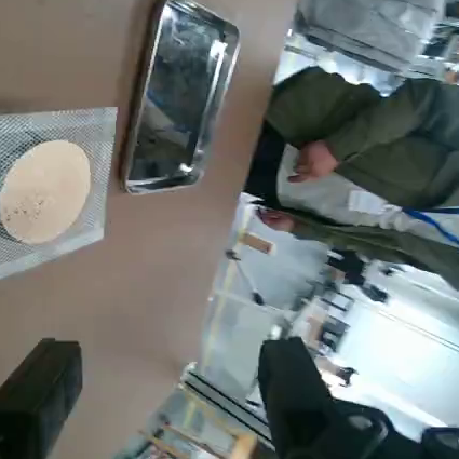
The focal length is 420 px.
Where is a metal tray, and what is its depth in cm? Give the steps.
Location: (191, 53)
Edge pixels: (162, 190), (201, 6)
Size in the image = sqrt((201 - 162)^2 + (190 - 6)^2) = 188 px
Physical size: about 26.6 cm
Distance = focal length * physical size / size in the image = 420 * 26.6 / 188 = 59.4 cm
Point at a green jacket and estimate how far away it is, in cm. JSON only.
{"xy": [427, 146], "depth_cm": 89.9}
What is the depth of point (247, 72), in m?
0.764
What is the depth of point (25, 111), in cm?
41.4
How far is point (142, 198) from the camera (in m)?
0.639
